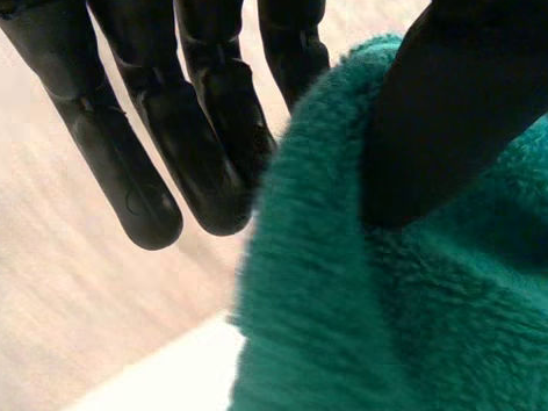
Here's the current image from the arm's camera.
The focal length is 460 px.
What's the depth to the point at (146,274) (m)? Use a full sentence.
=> The camera sees the point at (146,274) at a depth of 0.564 metres.
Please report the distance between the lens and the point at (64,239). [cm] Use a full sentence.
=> From where the picture was taken, the point at (64,239) is about 52.0 centimetres away.
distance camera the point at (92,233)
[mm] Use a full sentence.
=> The depth of the point at (92,233) is 536 millimetres.
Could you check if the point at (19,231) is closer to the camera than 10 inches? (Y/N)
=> N
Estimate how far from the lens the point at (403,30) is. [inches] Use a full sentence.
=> The distance from the camera to the point at (403,30) is 31.7 inches.
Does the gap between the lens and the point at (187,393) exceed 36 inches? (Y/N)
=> N
